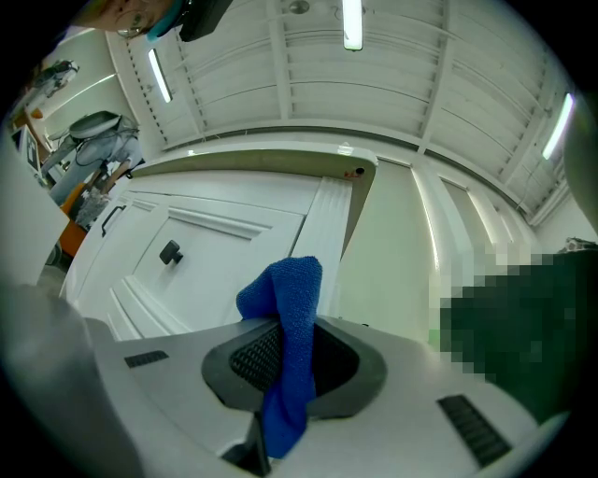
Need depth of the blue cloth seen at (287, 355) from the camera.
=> About 7.7 cm.
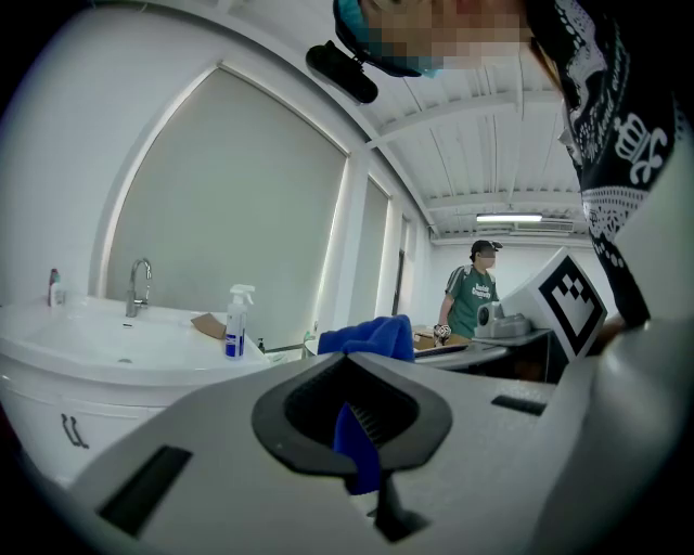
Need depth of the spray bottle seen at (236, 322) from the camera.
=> About 44.4 cm.
